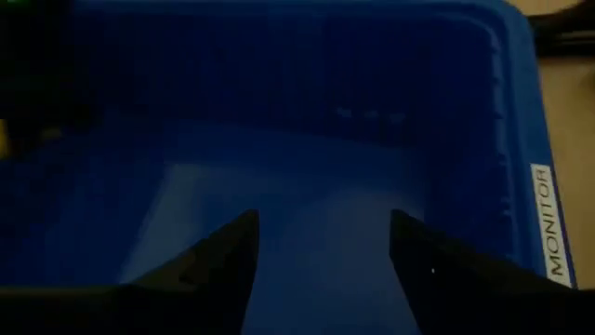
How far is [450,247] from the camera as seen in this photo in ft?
0.25

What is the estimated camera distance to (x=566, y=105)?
0.41 metres

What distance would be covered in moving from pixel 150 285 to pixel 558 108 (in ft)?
1.75

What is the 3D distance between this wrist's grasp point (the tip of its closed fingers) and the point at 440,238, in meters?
0.04

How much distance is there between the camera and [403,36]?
0.693 feet

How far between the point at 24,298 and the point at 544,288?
0.08 meters

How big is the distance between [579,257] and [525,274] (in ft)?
1.17

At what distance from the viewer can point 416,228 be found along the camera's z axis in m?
0.09

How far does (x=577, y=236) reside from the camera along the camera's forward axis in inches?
12.65

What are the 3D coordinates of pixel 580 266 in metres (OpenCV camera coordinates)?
(0.289, 0.099, 0.306)

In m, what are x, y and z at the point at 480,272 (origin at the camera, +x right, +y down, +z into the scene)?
(0.038, 0.021, 0.063)

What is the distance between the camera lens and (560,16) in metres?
0.43

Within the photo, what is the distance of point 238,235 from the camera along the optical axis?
0.265 ft

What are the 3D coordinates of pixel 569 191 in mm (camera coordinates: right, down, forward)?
(318, 25, 350)

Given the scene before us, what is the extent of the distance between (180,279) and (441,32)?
0.739 feet

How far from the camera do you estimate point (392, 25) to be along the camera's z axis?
206 millimetres

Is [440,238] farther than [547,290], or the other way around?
[440,238]

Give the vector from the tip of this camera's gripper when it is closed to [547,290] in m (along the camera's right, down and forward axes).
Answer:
(0.034, 0.003, -0.056)

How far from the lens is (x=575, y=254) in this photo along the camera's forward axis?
1.026 ft

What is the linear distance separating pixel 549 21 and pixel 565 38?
0.04 m

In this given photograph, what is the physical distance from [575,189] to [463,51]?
0.28 metres
